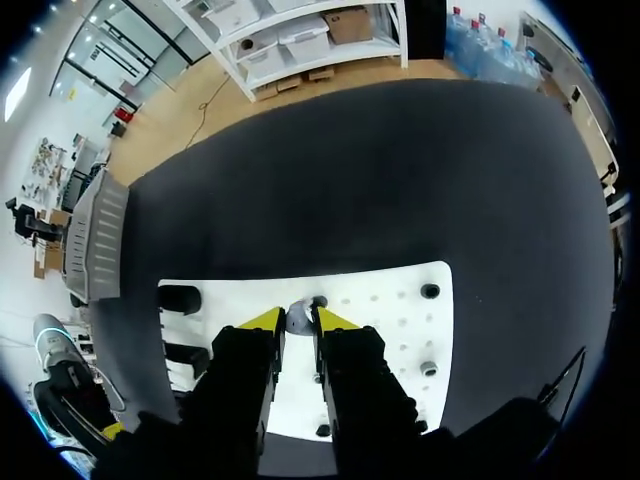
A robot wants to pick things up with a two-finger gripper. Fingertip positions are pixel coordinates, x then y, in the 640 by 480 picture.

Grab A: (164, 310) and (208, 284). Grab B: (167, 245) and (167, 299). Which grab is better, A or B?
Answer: A

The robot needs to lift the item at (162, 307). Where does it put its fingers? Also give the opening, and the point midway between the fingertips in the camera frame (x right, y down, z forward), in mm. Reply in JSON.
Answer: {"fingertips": [[182, 274], [184, 321]], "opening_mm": 49, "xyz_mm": [-127, 67, 184]}

